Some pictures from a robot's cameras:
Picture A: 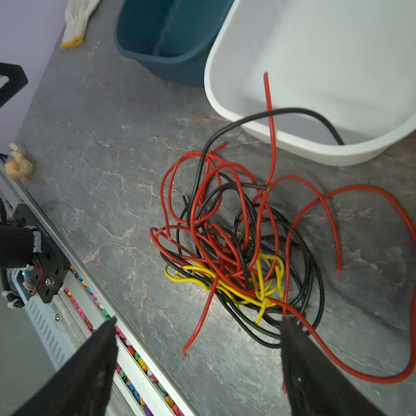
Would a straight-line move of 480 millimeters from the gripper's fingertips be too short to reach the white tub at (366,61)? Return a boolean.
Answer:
false
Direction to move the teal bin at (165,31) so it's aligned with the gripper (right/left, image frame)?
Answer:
right
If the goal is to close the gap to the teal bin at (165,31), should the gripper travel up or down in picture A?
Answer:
up
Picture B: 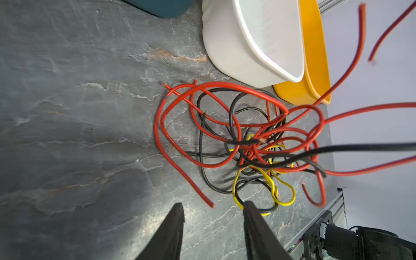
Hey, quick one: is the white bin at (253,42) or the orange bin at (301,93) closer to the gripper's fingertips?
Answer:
the white bin
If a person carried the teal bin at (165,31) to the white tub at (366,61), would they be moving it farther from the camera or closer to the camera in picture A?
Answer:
closer
